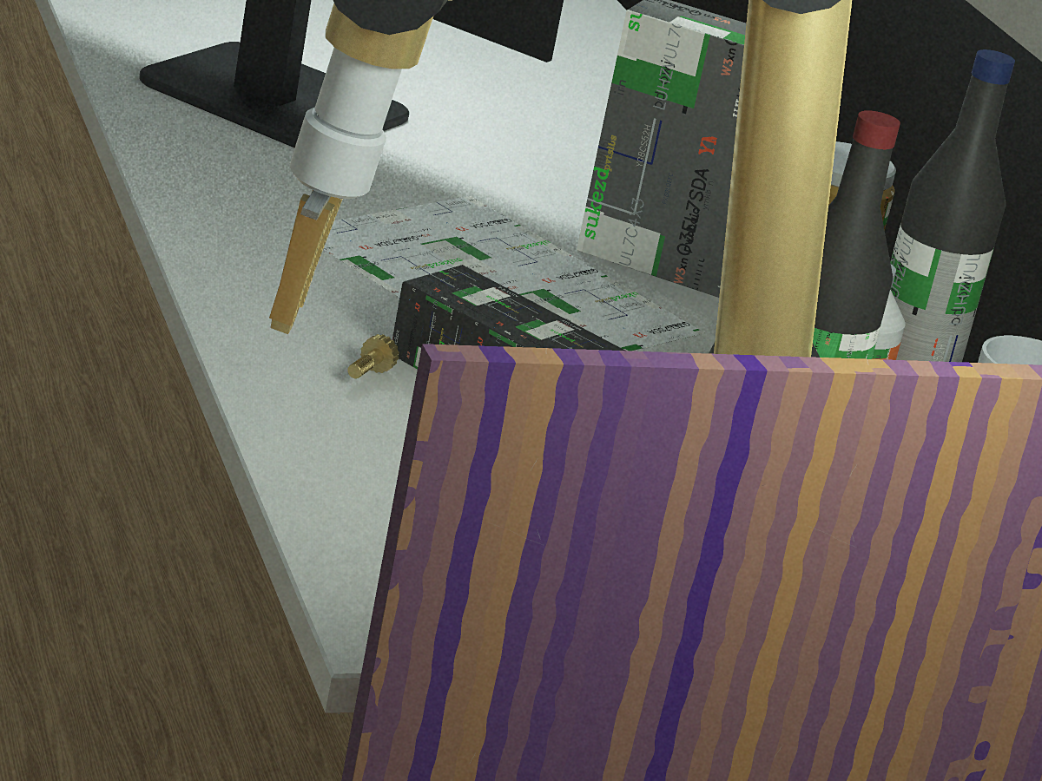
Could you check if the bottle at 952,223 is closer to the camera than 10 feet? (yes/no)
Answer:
yes
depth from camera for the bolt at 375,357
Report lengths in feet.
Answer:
The bolt at 375,357 sits about 6.8 feet away.
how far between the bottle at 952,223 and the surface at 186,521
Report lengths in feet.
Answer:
That's roughly 4.6 feet.
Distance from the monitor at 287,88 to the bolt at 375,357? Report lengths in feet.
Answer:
Straight line: 1.8 feet.
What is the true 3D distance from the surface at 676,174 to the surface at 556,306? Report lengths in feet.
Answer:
I get 0.5 feet.
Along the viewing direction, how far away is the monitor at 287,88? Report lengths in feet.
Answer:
I'd estimate 8.4 feet.
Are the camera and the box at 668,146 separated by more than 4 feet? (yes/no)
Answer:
yes
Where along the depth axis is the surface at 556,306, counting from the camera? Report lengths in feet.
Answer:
Approximately 7.4 feet.
